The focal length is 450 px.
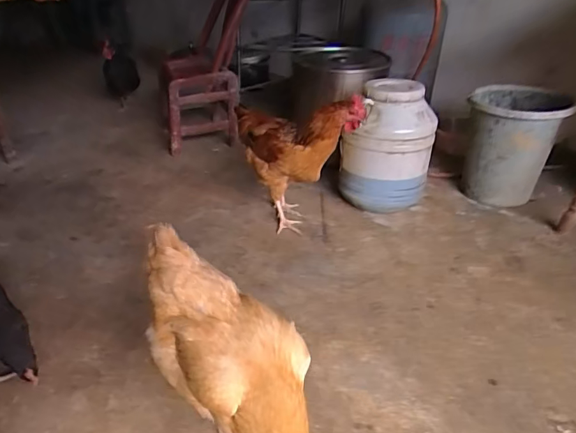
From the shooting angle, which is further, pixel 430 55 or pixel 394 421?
pixel 430 55

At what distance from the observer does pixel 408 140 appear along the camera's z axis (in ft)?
4.085

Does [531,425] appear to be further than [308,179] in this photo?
No

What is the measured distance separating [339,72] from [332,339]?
930mm

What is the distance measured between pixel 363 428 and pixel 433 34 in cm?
143.6

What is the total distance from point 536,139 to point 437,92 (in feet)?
2.389

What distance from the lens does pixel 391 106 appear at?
125.4 cm

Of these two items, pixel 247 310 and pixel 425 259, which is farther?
pixel 425 259

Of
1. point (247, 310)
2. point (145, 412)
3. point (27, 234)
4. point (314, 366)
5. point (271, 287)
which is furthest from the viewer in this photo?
point (27, 234)

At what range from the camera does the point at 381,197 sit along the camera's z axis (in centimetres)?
132.2

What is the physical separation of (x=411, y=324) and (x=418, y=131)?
53.5cm

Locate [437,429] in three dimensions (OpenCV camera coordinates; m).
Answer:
(0.242, 0.354, 0.775)

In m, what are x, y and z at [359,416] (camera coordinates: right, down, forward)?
(0.118, 0.345, 0.788)

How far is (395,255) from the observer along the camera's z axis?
1.197 metres

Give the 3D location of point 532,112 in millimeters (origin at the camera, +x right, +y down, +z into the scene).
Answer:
(628, -269, 1259)

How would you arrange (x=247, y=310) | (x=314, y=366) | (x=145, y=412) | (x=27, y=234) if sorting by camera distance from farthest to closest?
(x=27, y=234)
(x=314, y=366)
(x=145, y=412)
(x=247, y=310)

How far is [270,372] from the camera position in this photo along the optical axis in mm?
570

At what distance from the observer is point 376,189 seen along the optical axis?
1307mm

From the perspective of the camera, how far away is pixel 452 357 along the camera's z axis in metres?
0.904

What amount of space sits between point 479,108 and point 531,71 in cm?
46.8

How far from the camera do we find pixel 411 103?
1249mm

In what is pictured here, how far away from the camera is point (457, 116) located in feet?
6.173

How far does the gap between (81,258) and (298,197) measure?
0.696m
